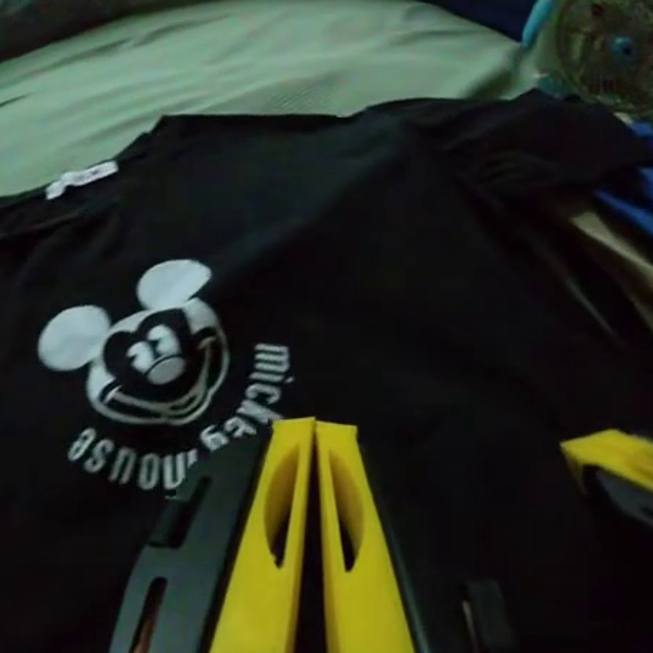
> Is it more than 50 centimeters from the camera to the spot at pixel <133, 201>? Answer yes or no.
No.
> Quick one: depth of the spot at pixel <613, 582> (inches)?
The depth is 7.7 inches.
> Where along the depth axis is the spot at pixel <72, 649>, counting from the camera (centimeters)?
Depth: 14.2 centimeters.
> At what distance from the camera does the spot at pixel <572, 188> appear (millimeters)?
It's about 332 millimeters away.
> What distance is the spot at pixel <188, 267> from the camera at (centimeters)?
About 30.8 centimeters.
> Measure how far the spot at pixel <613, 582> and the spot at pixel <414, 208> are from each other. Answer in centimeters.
roughly 34.0 centimeters
